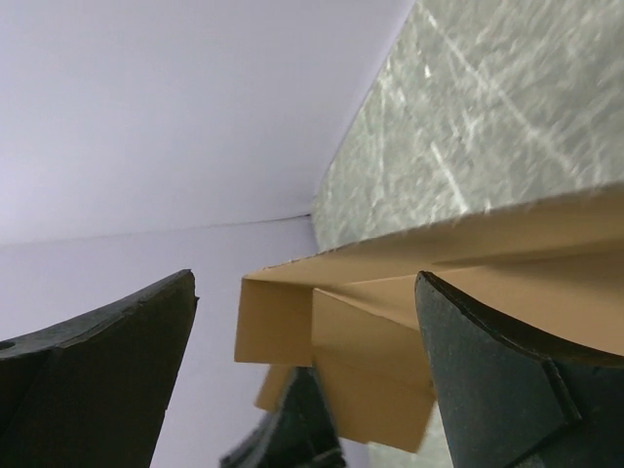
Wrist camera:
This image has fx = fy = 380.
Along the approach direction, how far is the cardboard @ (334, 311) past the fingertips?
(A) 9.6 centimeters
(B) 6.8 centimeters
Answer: (B) 6.8 centimeters
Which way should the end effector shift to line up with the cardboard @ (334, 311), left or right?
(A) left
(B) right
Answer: (B) right
